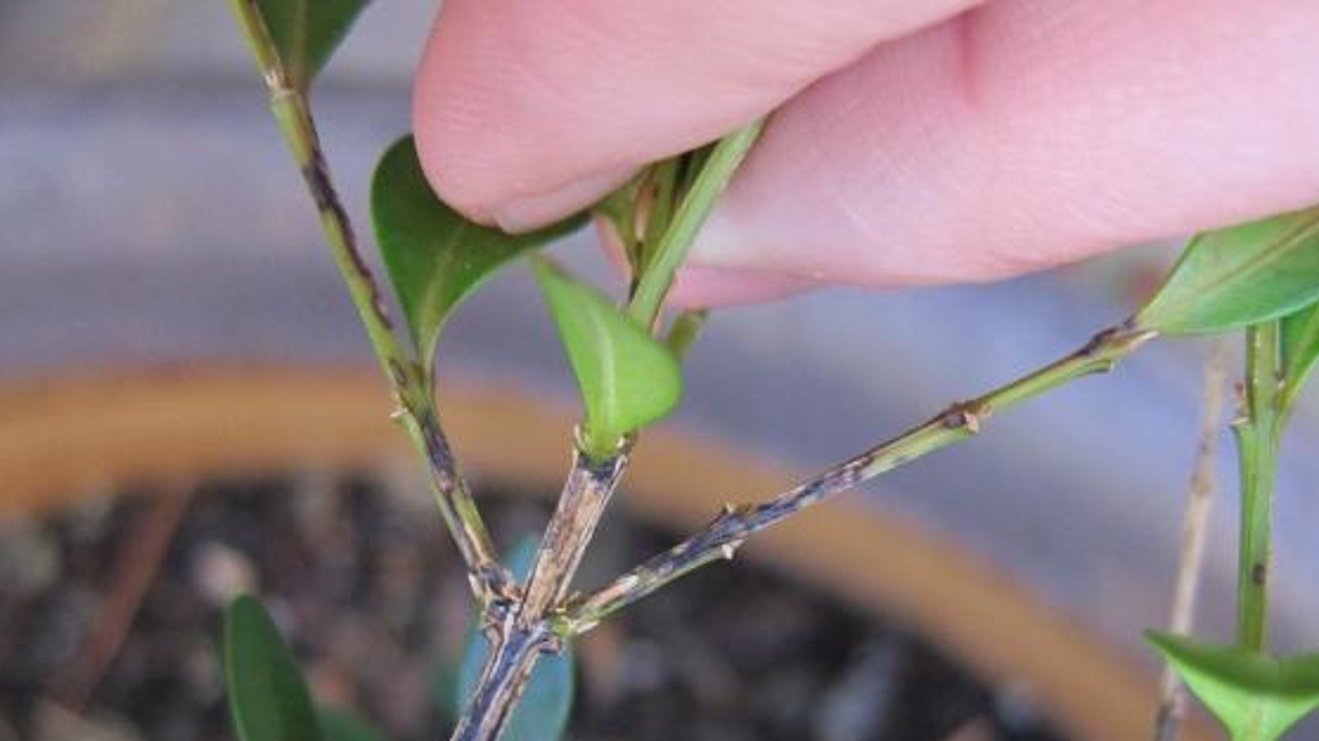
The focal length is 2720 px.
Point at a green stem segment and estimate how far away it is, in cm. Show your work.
Location: (844, 479)
Endpoints: (555, 626), (1147, 332)
Size in the image = sqrt((1147 - 555)**2 + (626 - 332)**2) = 661 px
True size ~ 4.2 cm
Distance from the camera = focal length * true size / size in the image = 2720 * 4.2 / 661 = 17.3 cm
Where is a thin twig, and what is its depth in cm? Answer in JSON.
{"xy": [1168, 709], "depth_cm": 19.9}
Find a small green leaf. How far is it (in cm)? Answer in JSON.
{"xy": [1277, 680], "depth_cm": 15.7}
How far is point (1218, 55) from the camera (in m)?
0.19
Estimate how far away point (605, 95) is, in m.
0.18
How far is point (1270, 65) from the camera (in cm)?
18.6
